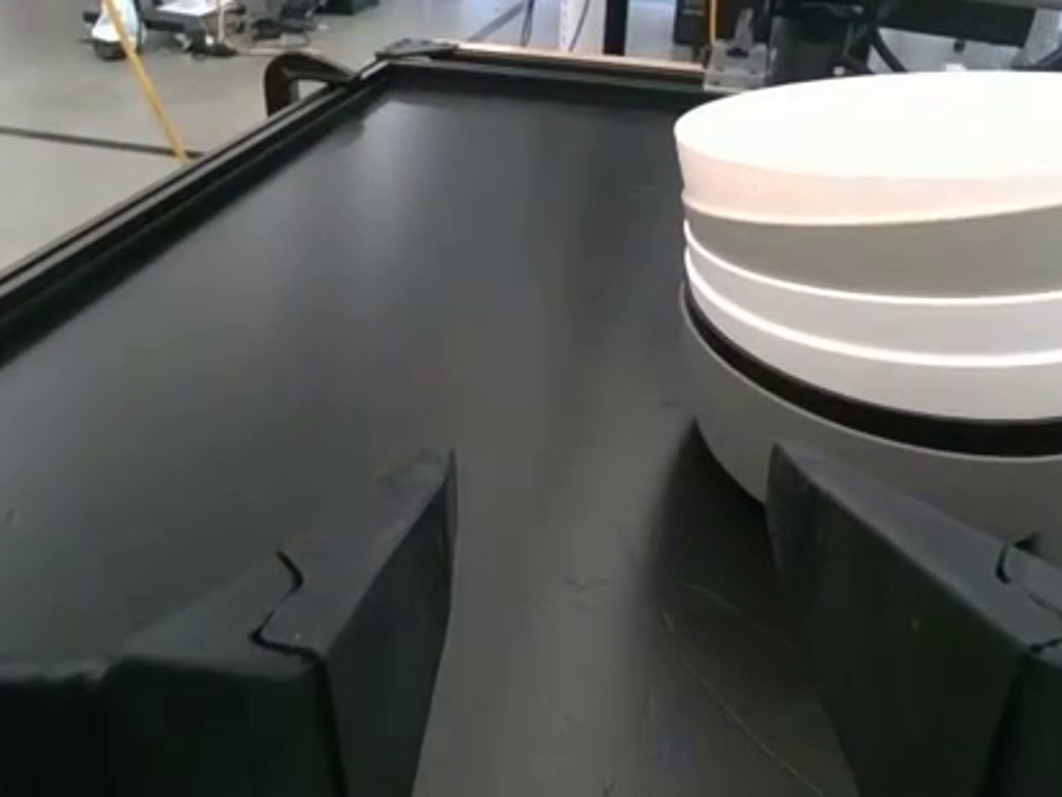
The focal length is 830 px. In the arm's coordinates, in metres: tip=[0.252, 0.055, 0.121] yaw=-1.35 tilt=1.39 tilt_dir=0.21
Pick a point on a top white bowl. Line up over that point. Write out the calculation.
Top white bowl: at (960, 142)
Going straight down, the gripper lands: below the picture
Gap right in the picture: about 0.127 m
Gap up in the picture: about 0.183 m
Picture right, in the arm's axes = (cos(yaw), sin(yaw)) = (cos(-1.35), sin(-1.35)) = (0.219, -0.976)
Picture up, in the arm's axes = (-sin(yaw), cos(yaw)) = (0.976, 0.219)
Move = gap right * picture right + gap up * picture up = 0.127 * (0.219, -0.976) + 0.183 * (0.976, 0.219) = (0.206, -0.084) m
New position = tip + move = (0.252, 0.055) + (0.206, -0.084) = (0.458, -0.029) m
Length of the move = sqrt(0.206^2 + (-0.084)^2) = 0.222 m
Already lined up (within 0.02 m)? 0.222 >= 0.02, so no
